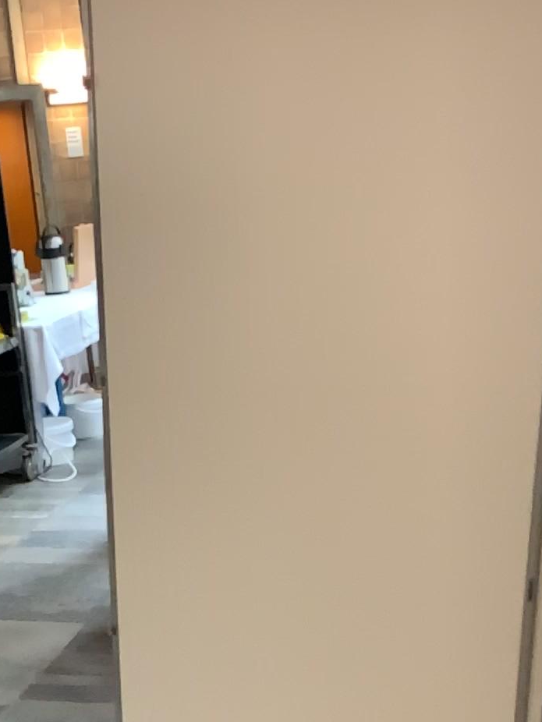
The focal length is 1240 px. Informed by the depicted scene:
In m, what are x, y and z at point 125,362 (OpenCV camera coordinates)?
(-0.30, 0.00, 2.53)

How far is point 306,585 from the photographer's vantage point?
6.88ft

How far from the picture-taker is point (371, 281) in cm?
185

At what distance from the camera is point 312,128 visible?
1.90 m

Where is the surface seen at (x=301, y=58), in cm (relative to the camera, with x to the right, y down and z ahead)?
(4, -45, 190)

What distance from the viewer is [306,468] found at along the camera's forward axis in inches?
80.6

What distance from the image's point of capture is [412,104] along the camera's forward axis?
5.63ft

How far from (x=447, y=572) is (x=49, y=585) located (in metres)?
2.84

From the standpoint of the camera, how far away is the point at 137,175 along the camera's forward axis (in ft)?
7.68

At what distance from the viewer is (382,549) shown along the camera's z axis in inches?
75.4

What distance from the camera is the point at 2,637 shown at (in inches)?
155

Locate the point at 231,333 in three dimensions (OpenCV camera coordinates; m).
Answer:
(-0.07, -0.05, 2.18)

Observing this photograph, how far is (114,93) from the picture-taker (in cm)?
234
